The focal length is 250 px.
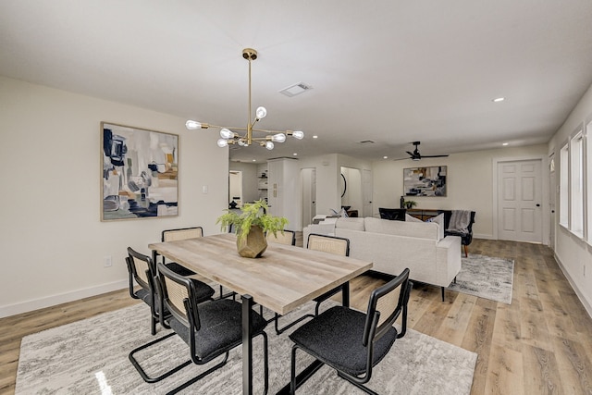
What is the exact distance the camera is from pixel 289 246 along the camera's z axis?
230cm

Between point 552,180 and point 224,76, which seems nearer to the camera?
point 224,76

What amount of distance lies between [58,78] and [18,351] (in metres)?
2.42

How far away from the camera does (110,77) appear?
2439 mm

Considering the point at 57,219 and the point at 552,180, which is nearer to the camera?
the point at 57,219

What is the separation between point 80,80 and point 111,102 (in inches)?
23.0

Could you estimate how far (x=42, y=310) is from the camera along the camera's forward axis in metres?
2.63

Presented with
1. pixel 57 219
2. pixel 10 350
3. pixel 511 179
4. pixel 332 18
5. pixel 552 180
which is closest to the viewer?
pixel 332 18

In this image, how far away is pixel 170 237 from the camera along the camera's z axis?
2.74 m

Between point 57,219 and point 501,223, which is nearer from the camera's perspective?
point 57,219

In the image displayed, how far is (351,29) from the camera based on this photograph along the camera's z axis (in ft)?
5.66

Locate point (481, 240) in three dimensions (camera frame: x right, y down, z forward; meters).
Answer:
(4.66, 1.07, 6.36)

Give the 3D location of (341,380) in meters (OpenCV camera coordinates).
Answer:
(0.30, 1.19, 1.65)

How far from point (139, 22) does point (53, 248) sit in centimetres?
259

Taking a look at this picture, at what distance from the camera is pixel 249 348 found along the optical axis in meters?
1.29

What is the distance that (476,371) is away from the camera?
68.1 inches

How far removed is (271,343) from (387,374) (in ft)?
2.87

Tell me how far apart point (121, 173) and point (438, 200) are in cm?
751

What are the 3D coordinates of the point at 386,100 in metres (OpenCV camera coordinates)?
(1.09, -1.18, 3.06)

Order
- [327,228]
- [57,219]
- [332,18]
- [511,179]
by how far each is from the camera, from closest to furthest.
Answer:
[332,18] < [57,219] < [327,228] < [511,179]

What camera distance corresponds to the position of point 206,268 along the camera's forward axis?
1638 millimetres

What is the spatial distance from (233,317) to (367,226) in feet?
7.80

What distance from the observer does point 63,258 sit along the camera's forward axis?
282cm
